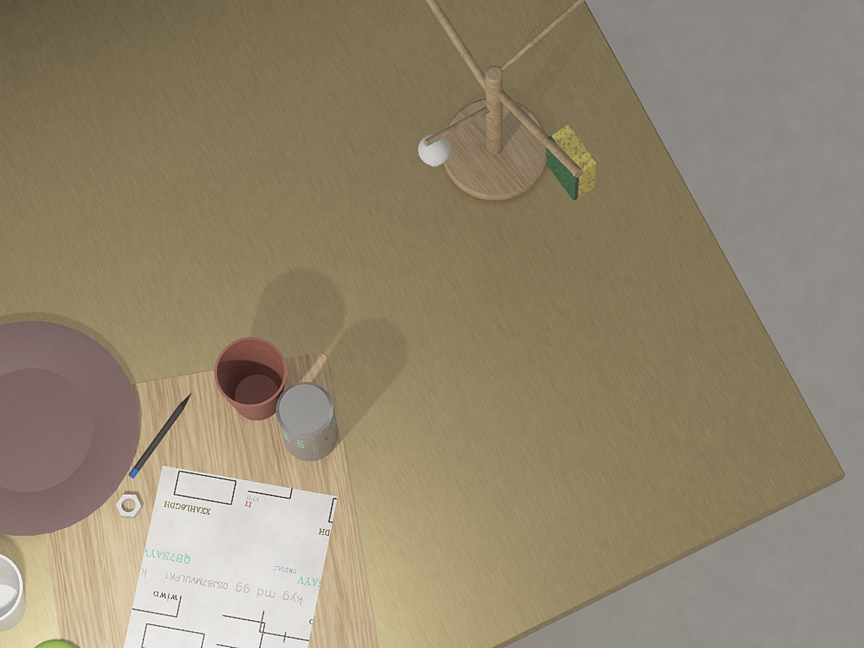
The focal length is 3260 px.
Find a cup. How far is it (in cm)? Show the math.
Pixel: (251, 376)
Edge pixels: (237, 410), (263, 339)
Size in the image = sqrt((263 - 237)^2 + (410 - 339)^2) = 76 px
Actual size: about 9.1 cm
Distance from the camera = focal length * actual size / size in the image = 3260 * 9.1 / 76 = 390.3 cm
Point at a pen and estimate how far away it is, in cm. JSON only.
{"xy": [158, 439], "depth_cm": 384.0}
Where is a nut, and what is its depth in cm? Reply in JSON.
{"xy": [132, 513], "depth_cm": 381.0}
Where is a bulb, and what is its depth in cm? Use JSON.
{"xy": [434, 151], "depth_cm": 376.0}
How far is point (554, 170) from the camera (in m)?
3.714
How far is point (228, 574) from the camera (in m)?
3.801
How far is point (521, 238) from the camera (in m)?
3.910
